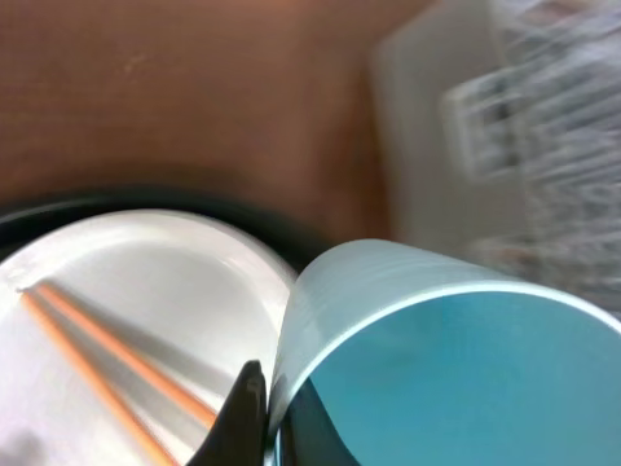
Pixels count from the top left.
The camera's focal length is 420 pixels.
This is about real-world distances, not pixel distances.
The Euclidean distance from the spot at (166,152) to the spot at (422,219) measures 6.8 inches.
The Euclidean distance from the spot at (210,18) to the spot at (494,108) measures 7.3 inches.
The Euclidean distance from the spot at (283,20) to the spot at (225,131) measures 4.0 inches.
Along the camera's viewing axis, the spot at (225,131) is 10.2 inches out.
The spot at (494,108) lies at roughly 9.8 inches from the camera.
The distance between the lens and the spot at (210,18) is 10.5 inches.
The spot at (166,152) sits 9.4 inches from the camera.
